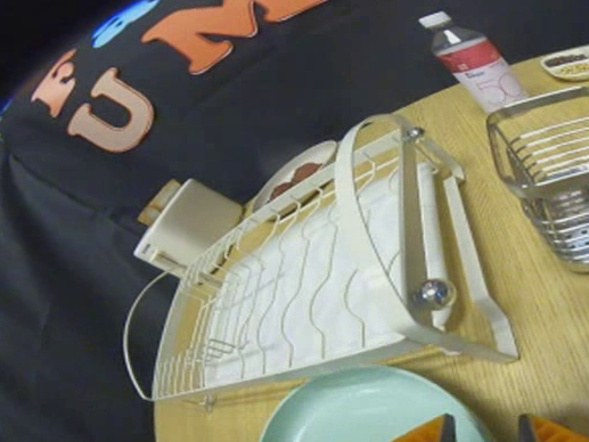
Input: camera to the small bottle @ <477, 64> distance pls
In cm, please. Digits only.
Output: 32.6
Input: Checking: how far is the beige box @ <187, 223> from my camera right now, in cm? Digits only.
Output: 67.3
Input: Which has more distance from the camera: the pale green plate @ <352, 428> or the surface at <214, 412>?
Output: surface at <214, 412>
